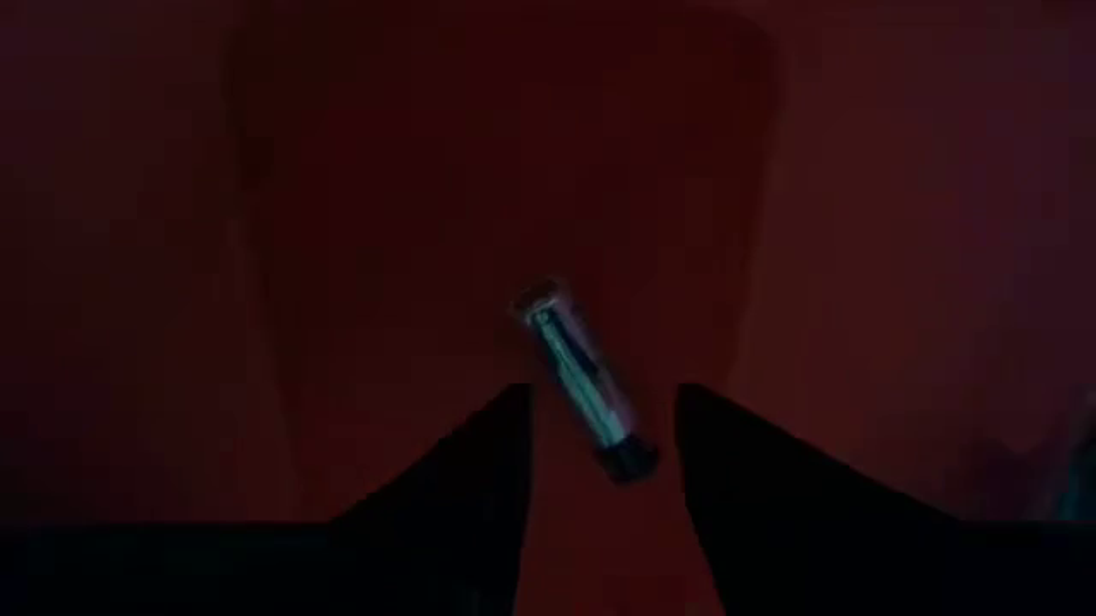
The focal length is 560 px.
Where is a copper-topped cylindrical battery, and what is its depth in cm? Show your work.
Location: (545, 313)
Endpoints: (566, 394), (609, 370)
Apparent size = sqrt((609 - 566)^2 + (394 - 370)^2) = 49 px
Real size ≈ 1.1 cm
Depth = focal length * real size / apparent size = 560 * 1.1 / 49 = 12.6 cm
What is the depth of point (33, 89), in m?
0.094
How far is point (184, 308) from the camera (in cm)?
11.1
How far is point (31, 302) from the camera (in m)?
0.106
